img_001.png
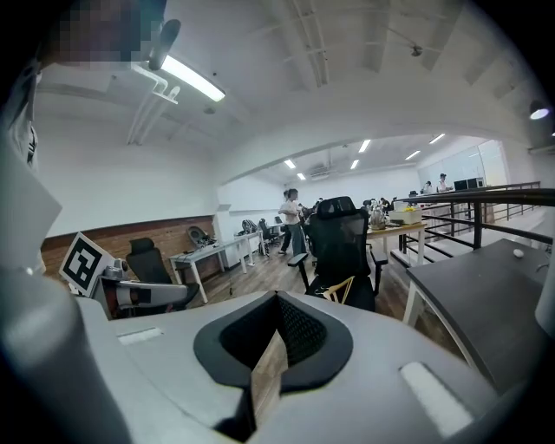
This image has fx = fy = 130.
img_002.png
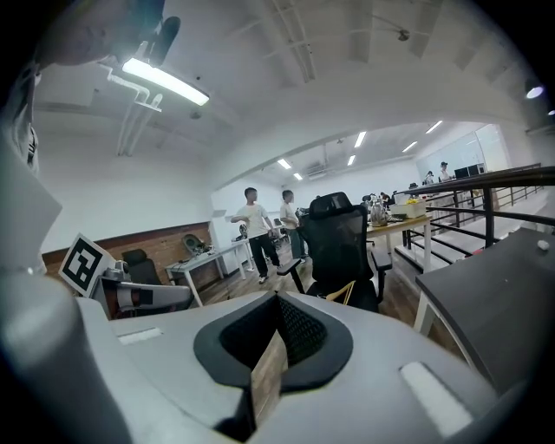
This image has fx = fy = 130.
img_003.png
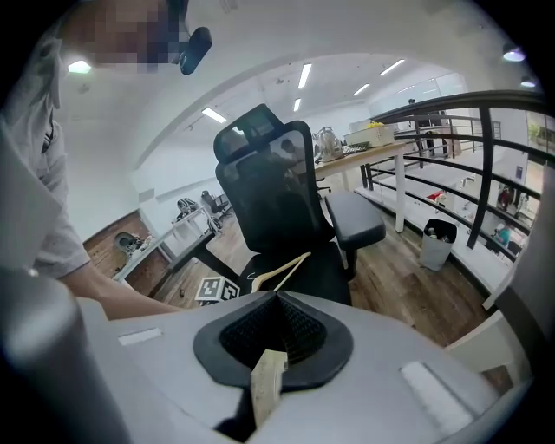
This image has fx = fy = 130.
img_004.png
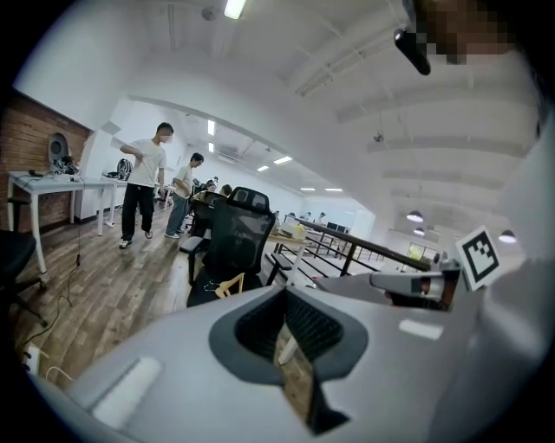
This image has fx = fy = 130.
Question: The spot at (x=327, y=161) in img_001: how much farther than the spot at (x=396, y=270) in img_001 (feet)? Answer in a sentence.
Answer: My estimate is 12.8 feet.

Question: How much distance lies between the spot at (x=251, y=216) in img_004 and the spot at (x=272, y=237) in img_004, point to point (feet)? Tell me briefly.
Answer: Roughly 1.4 feet in a straight line.

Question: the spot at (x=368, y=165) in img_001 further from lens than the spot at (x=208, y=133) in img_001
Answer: yes

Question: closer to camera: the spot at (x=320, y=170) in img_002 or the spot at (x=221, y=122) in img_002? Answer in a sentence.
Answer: The spot at (x=221, y=122) in img_002 is closer to the camera.

